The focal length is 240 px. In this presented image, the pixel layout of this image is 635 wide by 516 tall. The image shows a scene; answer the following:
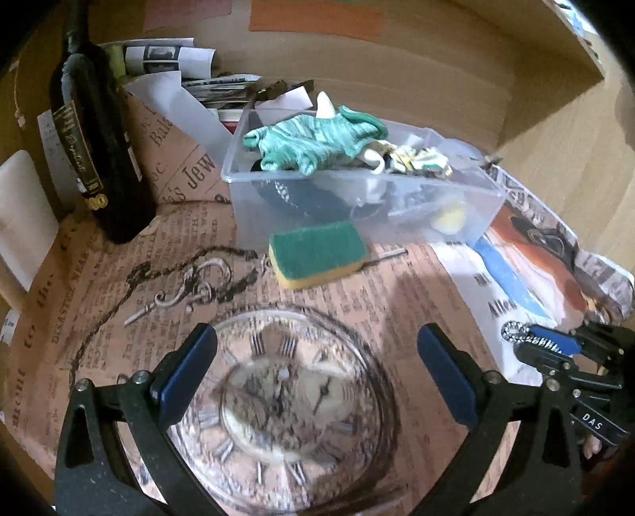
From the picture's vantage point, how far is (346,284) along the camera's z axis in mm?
184

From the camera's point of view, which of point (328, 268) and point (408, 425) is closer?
point (408, 425)

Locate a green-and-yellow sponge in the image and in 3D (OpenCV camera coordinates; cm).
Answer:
(318, 254), at (0.0, -0.1, 16.3)

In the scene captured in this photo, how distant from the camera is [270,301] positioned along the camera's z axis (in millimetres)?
168

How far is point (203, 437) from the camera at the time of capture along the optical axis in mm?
92

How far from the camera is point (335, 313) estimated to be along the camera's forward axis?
165 millimetres

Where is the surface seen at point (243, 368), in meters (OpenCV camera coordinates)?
(-0.043, 0.065, 0.127)

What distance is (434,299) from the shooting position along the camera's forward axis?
0.584ft

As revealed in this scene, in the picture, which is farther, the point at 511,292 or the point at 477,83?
the point at 477,83

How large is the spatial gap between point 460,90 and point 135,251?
0.552 m

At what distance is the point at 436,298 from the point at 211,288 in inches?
6.86

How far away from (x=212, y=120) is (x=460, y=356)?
0.978 ft

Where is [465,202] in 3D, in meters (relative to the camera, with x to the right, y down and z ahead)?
(0.134, -0.049, 0.188)

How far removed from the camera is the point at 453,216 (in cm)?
20.2

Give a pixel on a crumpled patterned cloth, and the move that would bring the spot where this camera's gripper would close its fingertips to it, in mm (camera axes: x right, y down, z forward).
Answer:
(421,159), offset (90, -119, 56)

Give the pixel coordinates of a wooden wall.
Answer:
(437, 60)

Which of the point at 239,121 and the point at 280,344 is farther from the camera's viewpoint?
the point at 239,121

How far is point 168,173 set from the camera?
0.681 feet

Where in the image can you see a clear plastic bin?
(457, 199)

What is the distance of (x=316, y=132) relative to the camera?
17.6 centimetres

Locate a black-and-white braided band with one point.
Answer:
[516, 334]

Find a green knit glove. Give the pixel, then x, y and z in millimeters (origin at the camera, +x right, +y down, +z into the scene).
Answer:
[314,143], at (-2, -74, 147)

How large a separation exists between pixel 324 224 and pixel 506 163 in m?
0.484
